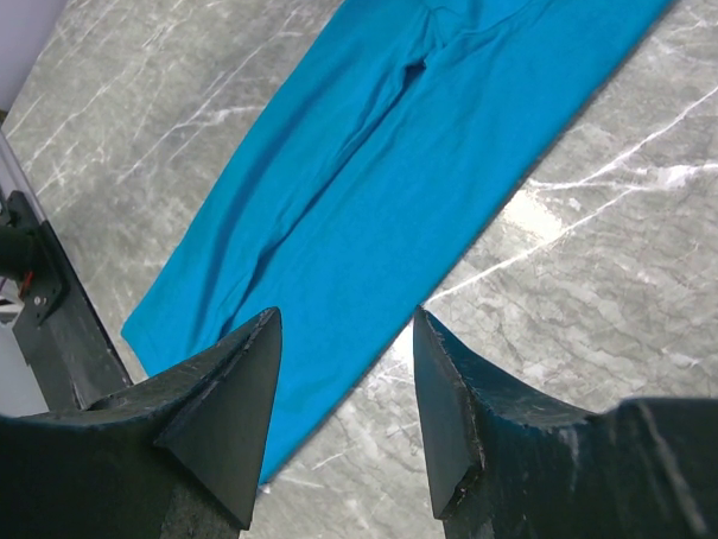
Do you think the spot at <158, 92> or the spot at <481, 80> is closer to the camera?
The spot at <481, 80>.

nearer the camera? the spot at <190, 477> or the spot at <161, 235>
The spot at <190, 477>.

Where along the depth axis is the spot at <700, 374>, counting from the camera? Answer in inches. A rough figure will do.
10 inches.

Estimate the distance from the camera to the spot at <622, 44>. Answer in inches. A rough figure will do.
11 inches.

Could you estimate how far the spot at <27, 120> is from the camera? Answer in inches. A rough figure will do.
26 inches.

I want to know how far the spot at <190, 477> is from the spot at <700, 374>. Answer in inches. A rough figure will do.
11 inches.

